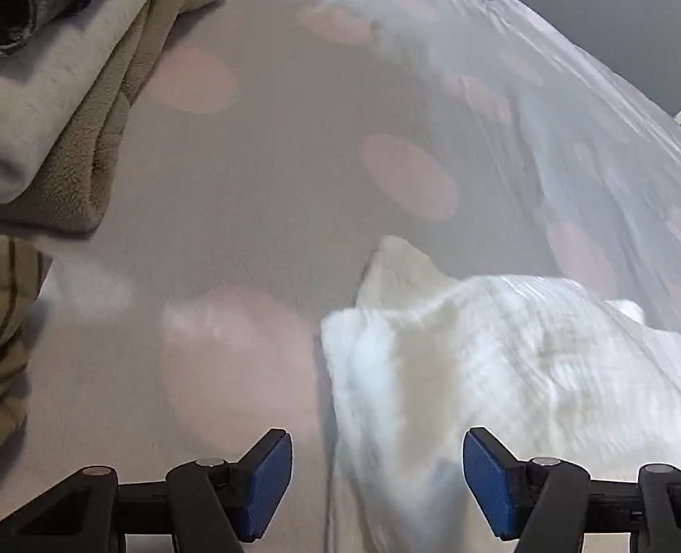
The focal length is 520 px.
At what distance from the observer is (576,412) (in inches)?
8.18

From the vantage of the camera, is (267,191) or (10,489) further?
(267,191)

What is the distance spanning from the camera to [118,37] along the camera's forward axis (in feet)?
0.69

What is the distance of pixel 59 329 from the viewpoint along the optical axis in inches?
6.89

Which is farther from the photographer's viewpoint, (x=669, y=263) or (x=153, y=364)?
(x=669, y=263)

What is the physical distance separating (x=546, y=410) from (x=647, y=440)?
0.06 metres

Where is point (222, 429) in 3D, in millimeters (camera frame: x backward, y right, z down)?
(-181, -44, 56)

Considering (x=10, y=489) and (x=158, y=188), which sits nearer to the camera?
(x=10, y=489)

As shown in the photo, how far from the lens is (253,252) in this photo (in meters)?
0.23

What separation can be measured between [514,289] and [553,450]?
0.09m

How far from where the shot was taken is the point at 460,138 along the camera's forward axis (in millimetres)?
382

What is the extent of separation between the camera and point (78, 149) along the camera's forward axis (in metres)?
0.18

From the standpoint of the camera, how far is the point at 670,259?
44.5 centimetres

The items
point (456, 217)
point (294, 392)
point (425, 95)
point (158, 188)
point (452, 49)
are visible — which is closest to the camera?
point (294, 392)

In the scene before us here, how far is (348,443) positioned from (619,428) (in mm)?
129

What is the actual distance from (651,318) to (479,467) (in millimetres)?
324

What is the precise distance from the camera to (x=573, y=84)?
0.66 metres

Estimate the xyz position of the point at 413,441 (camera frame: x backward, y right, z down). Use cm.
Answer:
(-16.9, 2.5, 5.6)

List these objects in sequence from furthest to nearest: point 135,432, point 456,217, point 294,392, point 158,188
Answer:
point 456,217
point 158,188
point 294,392
point 135,432

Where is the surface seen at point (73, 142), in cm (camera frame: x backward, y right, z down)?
(-18.4, -10.8, -5.6)

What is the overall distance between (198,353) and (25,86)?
124mm

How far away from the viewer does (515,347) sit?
0.22 m

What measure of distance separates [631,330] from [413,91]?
0.25 m
